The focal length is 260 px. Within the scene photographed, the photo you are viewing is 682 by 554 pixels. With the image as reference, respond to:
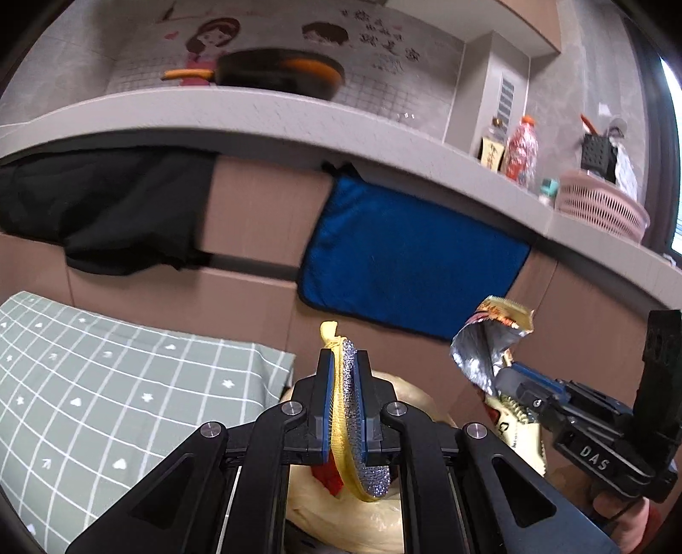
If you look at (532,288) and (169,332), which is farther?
(532,288)

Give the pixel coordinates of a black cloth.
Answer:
(107, 205)

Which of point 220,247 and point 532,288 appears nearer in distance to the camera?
point 220,247

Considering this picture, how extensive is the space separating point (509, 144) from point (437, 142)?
1.574 feet

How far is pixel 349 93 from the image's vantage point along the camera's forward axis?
69.5cm

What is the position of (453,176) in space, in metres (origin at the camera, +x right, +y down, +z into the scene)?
(0.144, -0.145, 0.296)

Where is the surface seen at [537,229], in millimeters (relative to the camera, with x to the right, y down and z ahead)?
(338, -102, 353)

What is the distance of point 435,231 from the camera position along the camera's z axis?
13.66 inches

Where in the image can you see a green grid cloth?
(107, 367)

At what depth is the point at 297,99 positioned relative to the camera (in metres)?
0.231

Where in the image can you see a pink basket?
(605, 205)

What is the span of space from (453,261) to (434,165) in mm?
149

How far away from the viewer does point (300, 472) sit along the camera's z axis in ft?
0.636

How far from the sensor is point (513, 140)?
0.519 m

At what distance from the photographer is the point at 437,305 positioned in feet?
1.312

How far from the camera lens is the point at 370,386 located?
0.087m

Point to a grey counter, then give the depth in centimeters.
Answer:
(256, 119), 23.5 centimeters

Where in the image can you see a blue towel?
(409,264)

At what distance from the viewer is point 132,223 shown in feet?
0.799

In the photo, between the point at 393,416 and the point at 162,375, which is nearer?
the point at 393,416

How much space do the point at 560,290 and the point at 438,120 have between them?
2.479 feet

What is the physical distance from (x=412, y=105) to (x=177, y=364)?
98.7 centimetres
